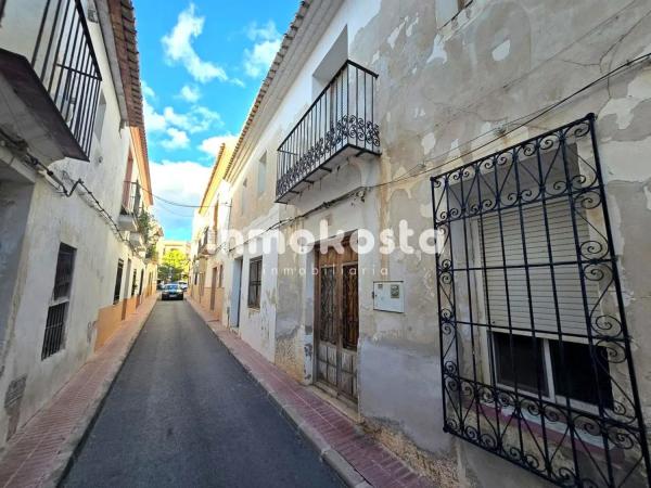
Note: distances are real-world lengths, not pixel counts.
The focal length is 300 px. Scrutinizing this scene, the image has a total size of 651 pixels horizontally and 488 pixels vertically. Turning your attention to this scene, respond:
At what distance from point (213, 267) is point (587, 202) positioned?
621 inches

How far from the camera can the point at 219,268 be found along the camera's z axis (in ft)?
45.6

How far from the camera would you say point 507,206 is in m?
2.10

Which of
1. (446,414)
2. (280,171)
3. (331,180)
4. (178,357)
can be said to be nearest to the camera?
(446,414)

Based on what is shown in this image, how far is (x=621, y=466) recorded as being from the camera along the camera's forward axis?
167cm

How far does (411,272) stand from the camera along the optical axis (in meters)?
3.00

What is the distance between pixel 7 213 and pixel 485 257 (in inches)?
181

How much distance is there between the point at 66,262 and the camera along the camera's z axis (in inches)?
182

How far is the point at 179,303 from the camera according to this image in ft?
74.8

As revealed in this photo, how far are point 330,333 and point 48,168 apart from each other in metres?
4.15

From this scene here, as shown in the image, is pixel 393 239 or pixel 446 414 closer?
pixel 446 414

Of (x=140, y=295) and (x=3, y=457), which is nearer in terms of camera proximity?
(x=3, y=457)

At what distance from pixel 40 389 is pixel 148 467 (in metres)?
2.12

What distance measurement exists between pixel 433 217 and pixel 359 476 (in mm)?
2466

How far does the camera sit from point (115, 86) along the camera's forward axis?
236 inches

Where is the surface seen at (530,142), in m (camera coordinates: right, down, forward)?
(1.45, -0.72, 2.12)

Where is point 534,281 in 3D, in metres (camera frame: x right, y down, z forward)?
(1.60, 0.29, 2.29)

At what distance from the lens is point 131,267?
12.5 meters

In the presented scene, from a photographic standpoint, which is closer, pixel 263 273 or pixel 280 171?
pixel 280 171

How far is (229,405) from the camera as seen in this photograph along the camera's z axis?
4.46m

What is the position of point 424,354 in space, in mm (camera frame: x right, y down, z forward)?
(926, 1027, 2787)

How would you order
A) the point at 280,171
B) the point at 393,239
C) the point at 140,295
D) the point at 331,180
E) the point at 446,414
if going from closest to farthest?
the point at 446,414, the point at 393,239, the point at 331,180, the point at 280,171, the point at 140,295

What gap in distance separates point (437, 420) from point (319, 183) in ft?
11.3
